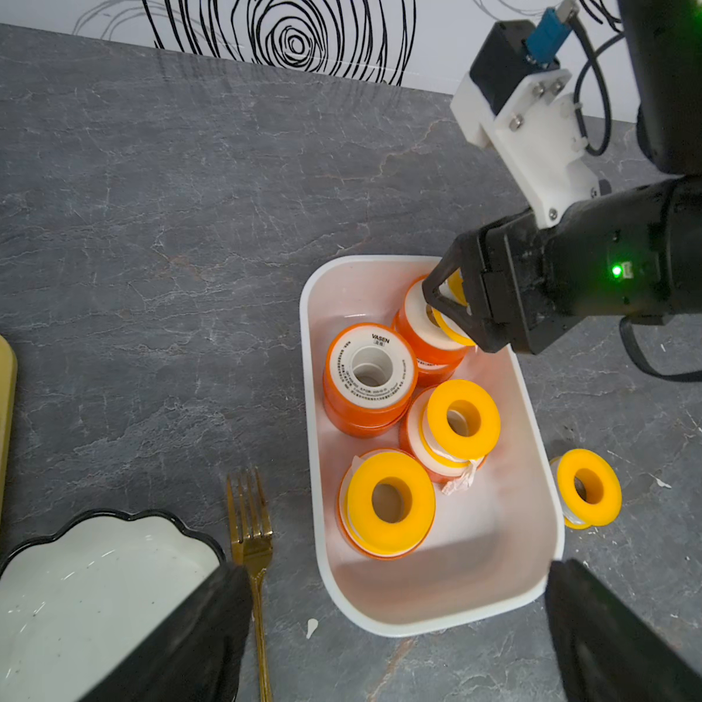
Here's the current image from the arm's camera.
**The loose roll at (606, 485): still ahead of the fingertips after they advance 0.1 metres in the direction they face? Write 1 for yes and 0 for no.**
1

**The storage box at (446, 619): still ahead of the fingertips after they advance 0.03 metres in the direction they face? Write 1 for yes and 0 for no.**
1

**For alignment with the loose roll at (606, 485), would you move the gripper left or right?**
The answer is right.

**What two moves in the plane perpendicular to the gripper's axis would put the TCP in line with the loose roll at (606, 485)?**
It's 17.4 centimetres right and 15.1 centimetres down in the gripper's frame.

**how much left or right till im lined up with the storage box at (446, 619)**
About 2.8 centimetres right, I think.

